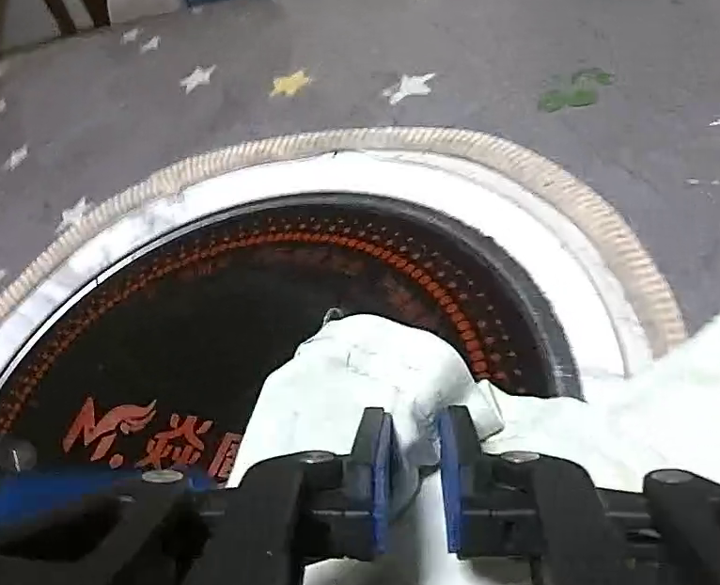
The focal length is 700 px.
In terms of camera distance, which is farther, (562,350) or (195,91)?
(195,91)

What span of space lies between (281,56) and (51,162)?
0.521ft

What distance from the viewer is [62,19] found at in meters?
2.586

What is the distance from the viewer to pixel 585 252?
213 millimetres

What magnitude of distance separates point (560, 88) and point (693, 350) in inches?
5.93

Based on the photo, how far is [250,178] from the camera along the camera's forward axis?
31.2cm

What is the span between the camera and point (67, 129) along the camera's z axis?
432mm

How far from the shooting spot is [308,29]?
0.402 m

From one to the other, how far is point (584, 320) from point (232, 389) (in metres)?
0.115

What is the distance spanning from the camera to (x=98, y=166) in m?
0.374

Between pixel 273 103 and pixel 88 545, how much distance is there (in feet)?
0.989

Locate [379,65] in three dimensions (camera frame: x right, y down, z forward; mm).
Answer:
(9, -115, 342)

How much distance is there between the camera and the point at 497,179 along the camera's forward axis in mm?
253

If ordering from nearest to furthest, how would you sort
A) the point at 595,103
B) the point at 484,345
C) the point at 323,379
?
the point at 323,379 → the point at 484,345 → the point at 595,103

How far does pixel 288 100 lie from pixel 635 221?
19.9cm

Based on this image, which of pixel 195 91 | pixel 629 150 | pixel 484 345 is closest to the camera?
pixel 484 345

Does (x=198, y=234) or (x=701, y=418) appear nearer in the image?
(x=701, y=418)

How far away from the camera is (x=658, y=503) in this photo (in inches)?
3.25

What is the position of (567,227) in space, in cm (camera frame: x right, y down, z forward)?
(6.8, -2.1, 22.4)

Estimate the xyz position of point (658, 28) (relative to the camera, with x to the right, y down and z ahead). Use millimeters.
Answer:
(137, -122, 287)

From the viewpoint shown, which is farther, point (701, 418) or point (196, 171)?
point (196, 171)

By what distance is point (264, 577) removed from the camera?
64 mm

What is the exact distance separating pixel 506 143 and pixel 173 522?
0.715 ft
